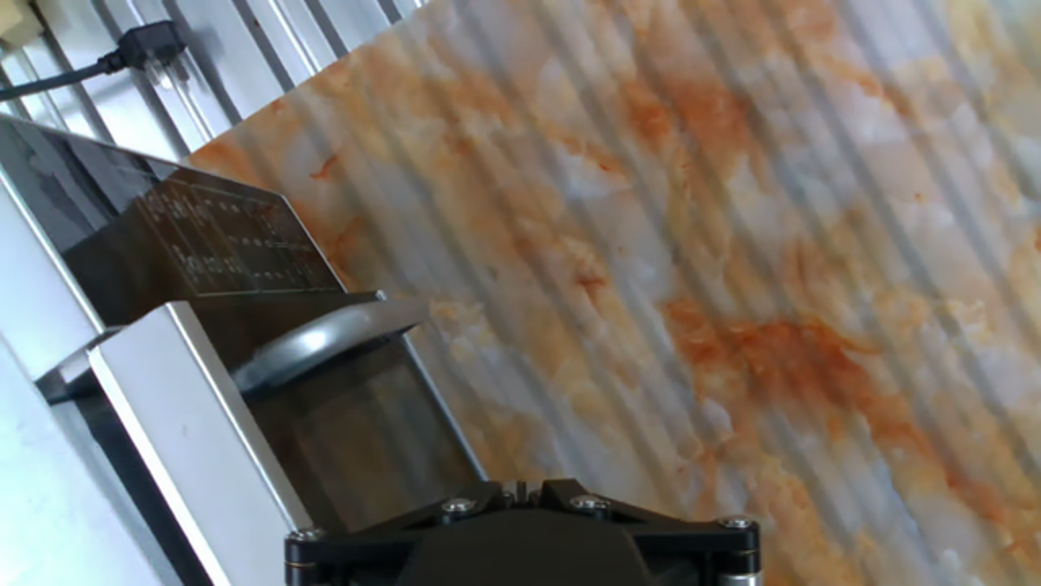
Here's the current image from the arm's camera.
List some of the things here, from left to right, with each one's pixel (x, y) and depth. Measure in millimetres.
1. black power plug: [160, 43]; 441 mm
2. silver microwave oven: [194, 342]; 207 mm

